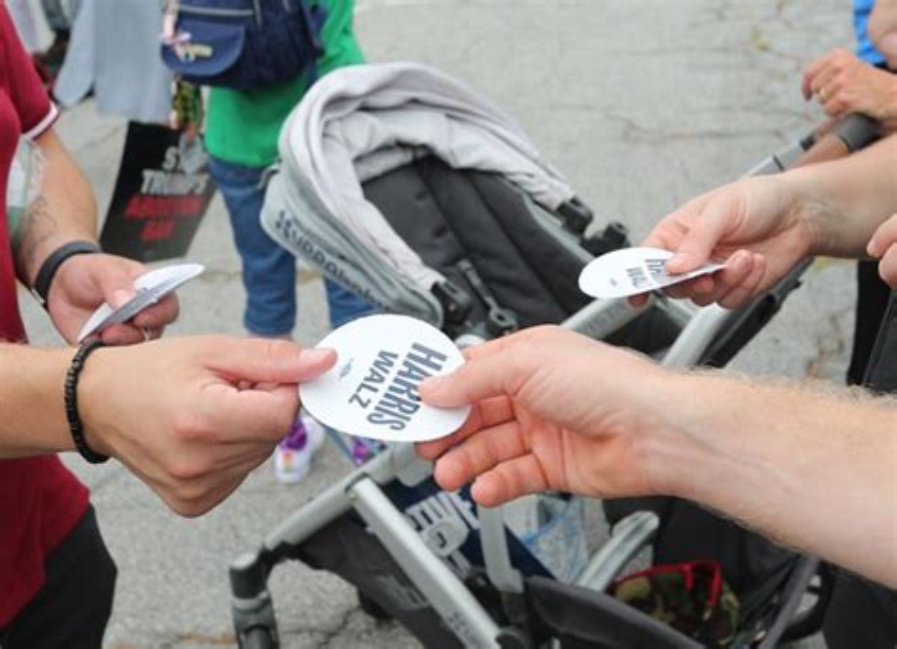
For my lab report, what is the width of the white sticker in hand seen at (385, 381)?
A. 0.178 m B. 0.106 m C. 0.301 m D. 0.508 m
B. 0.106 m

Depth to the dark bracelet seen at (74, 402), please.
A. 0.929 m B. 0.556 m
A. 0.929 m

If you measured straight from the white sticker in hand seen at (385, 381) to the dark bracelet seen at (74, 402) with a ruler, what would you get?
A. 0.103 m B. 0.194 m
B. 0.194 m

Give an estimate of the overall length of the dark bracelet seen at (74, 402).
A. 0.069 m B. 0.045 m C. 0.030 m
A. 0.069 m

